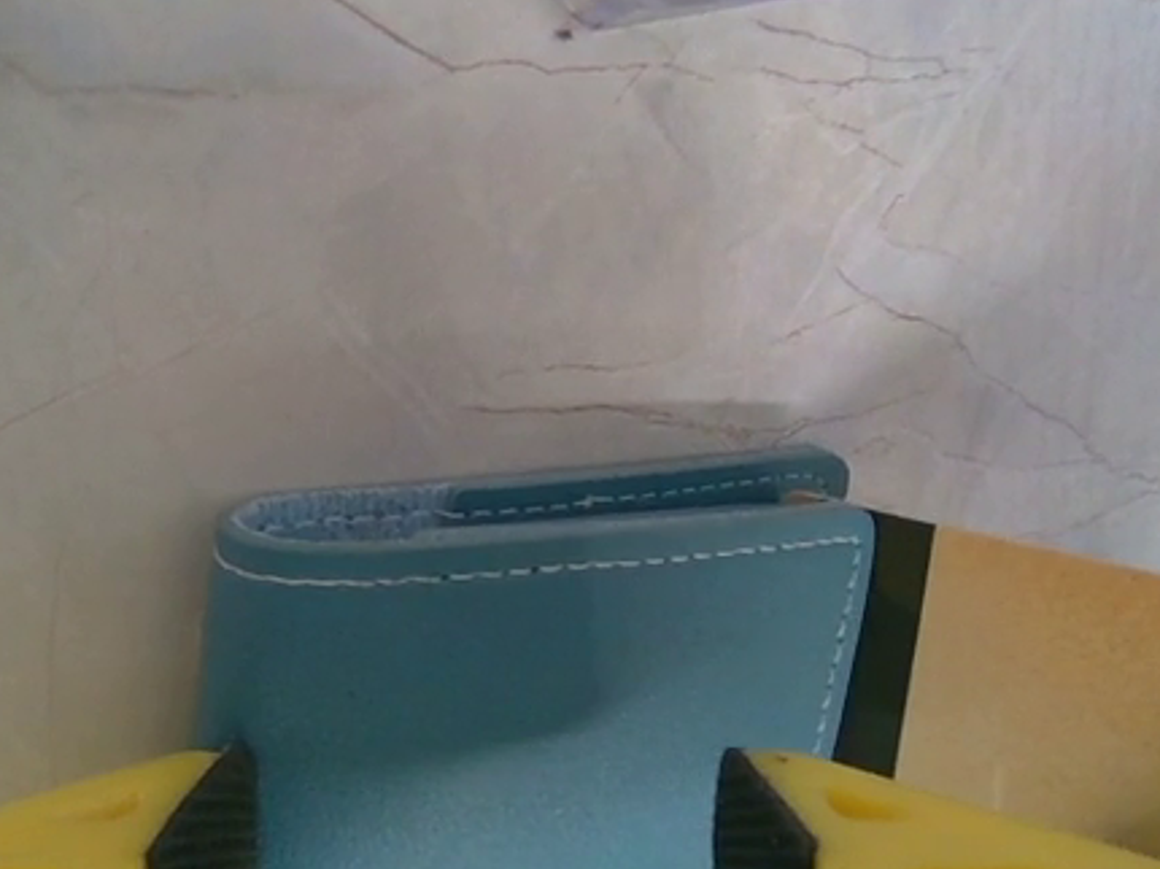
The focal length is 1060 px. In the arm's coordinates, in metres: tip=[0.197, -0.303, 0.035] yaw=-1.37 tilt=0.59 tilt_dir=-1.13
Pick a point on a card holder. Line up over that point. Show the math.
Card holder: pixel (543, 646)
Where the gripper would land: (450, 775)
Offset right in the image: about 0.009 m
Offset up in the image: about 0.010 m
Image right, in the arm's axes = (cos(yaw), sin(yaw)) = (cos(-1.37), sin(-1.37)) = (0.199, -0.980)
Image up, in the arm's axes = (-sin(yaw), cos(yaw)) = (0.980, 0.199)
Move = offset right * image right + offset up * image up = 0.009 * (0.199, -0.980) + 0.010 * (0.980, 0.199) = (0.012, -0.007) m
Goal = tip + move = (0.197, -0.303) + (0.012, -0.007) = (0.209, -0.310) m
Distance to move = sqrt(0.012^2 + (-0.007)^2) = 0.014 m
Lined up already (within 0.02 m)? 0.014 < 0.02, so yes
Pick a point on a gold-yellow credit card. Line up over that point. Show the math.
Gold-yellow credit card: pixel (1096, 686)
Where the gripper would land: (450, 775)
Offset right in the image: about 0.062 m
Offset up in the image: about 0.000 m
Image right, in the arm's axes = (cos(yaw), sin(yaw)) = (cos(-1.37), sin(-1.37)) = (0.199, -0.980)
Image up, in the arm's axes = (-sin(yaw), cos(yaw)) = (0.980, 0.199)
Move = offset right * image right + offset up * image up = 0.062 * (0.199, -0.980) + 0.000 * (0.980, 0.199) = (0.012, -0.061) m
Goal = tip + move = (0.197, -0.303) + (0.012, -0.061) = (0.209, -0.364) m
Distance to move = sqrt(0.012^2 + (-0.061)^2) = 0.062 m
Lined up already (within 0.02 m)? 0.062 >= 0.02, so no
